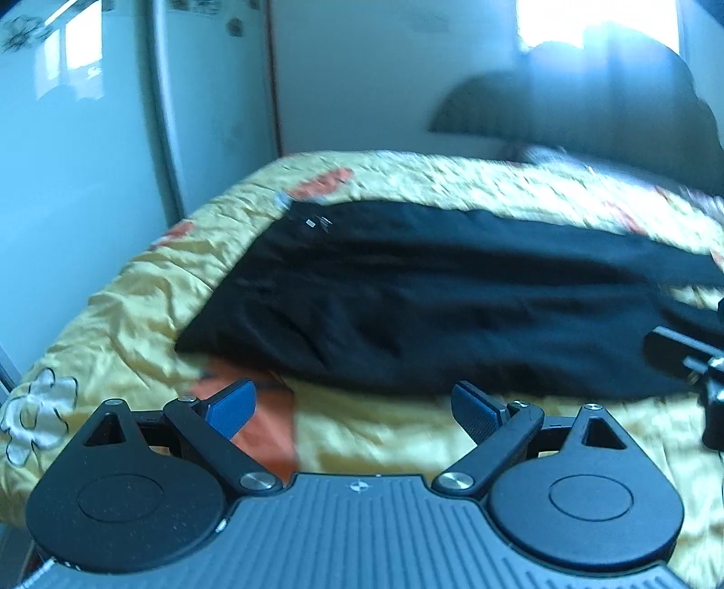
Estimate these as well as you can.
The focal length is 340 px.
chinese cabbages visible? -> No
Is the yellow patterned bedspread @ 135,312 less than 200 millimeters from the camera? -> No
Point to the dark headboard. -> 588,105
